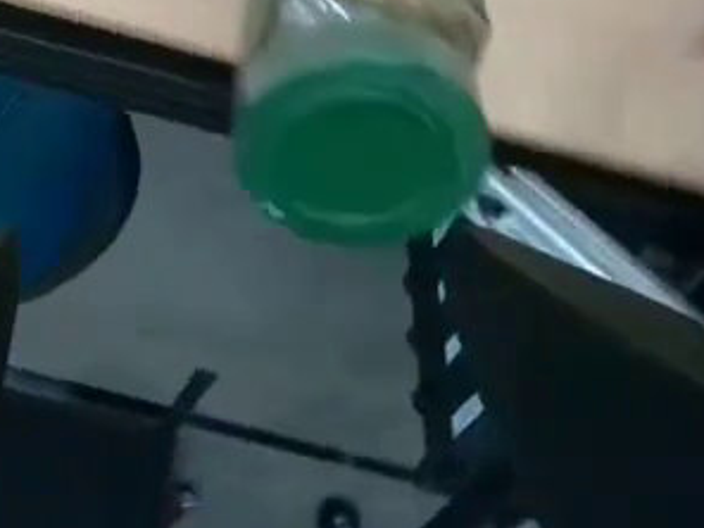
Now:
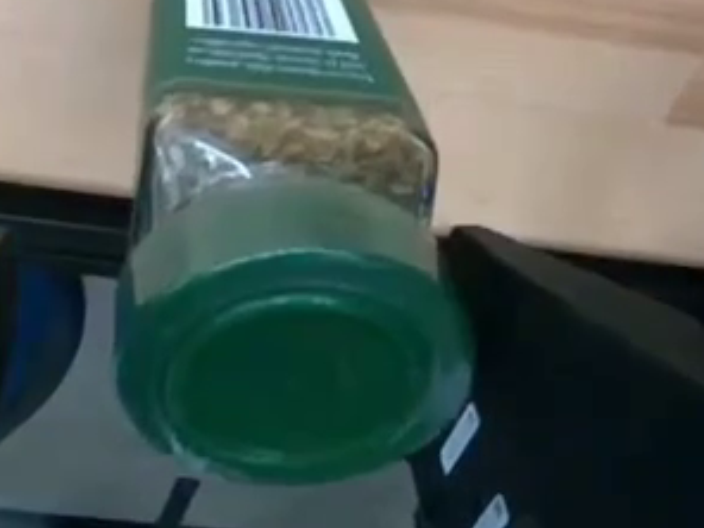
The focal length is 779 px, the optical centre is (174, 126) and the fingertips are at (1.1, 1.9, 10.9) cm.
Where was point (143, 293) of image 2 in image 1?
[260, 89]
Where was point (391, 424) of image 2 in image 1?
[425, 192]
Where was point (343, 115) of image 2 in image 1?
out of view
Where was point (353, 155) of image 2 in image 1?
[429, 21]
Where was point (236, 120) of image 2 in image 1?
out of view
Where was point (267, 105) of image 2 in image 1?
out of view
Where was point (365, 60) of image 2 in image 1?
out of view
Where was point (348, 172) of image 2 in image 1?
[424, 30]
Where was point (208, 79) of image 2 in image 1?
out of view
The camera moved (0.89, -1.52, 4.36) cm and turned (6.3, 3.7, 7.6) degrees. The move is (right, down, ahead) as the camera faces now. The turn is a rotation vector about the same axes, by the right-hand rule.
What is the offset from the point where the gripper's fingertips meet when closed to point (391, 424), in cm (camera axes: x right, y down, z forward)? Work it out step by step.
Match in image 1: (425, 192)
Lens distortion: small
Without the rotation = (425, 192) rotated by (-6.3, -3.7, -7.6) degrees = (386, 247)
Parallax in y = 247 - 424 = -177 px
Pixels from centre = 247 - 126 = 121 px
Depth = (focal length * move down - pixels from centre * move ahead) / parallax = (779 * (-1.52) - 121 * 4.36) / (-177) = (-1184.08 - 527.56) / (-177) = -1711.64 / (-177) = 9.7 cm
Right of the camera = (x - centre x) * depth / focal length = (391 - 174) * 9.7 / 779 = 2.7 cm
Down from the camera = (y - centre y) * depth / focal length = (424 - 126) * 9.7 / 779 = 3.7 cm
Offset = (right, down, depth) - fingertips = (2.7, 3.7, 9.7) - (1.1, 1.9, 10.9) = (1.6, 1.8, -1.2) cm
Is that point where the fingertips would close? maybe
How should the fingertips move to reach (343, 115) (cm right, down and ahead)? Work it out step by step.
Match in image 1: out of view, so can't triangulate
Depth by eye: about 11.3 cm
Right of the camera = (x - centre x) * depth / focal length = (343 - 174) * 11.3 / 779 = 2.5 cm
Down from the camera = (y - centre y) * depth / focal length = (115 - 126) * 11.3 / 779 = -0.2 cm
Offset = (right, down, depth) - fingertips = (2.5, -0.2, 11.3) - (1.1, 1.9, 10.9) = (1.4, -2.1, 0.4) cm
Is that point where the fingertips would close? maybe
